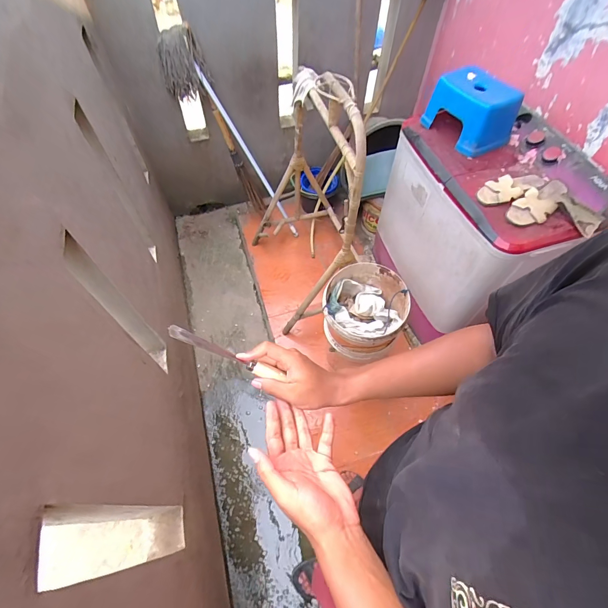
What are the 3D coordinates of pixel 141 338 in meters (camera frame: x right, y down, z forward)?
(-0.519, 0.110, 1.086)

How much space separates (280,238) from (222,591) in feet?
5.33

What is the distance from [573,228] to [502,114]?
491 millimetres

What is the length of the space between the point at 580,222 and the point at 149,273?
142.9 cm

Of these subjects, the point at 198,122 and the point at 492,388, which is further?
the point at 198,122

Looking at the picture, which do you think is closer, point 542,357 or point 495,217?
point 542,357

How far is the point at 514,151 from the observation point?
4.078ft

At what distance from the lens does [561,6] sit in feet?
4.17

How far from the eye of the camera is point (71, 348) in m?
0.59

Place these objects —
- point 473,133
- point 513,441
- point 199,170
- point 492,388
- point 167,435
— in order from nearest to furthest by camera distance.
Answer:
1. point 513,441
2. point 492,388
3. point 167,435
4. point 473,133
5. point 199,170

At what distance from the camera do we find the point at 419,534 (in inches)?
11.90

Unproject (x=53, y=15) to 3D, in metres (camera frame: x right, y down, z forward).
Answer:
(-0.647, -0.745, 0.877)

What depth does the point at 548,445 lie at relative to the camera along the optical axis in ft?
0.69

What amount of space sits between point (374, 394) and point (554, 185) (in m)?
1.04

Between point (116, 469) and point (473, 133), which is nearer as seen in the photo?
point (116, 469)

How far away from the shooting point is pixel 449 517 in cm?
26.2

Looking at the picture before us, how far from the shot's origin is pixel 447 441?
31.0 centimetres

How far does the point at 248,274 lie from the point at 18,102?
138.2 centimetres

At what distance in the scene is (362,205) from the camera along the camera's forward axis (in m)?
1.96

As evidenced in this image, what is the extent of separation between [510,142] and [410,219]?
0.44 metres

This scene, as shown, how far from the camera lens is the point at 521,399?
0.24 metres

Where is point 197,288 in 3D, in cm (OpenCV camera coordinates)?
(-59.3, -8.9, 189.7)

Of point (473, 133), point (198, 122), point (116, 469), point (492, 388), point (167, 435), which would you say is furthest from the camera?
point (198, 122)
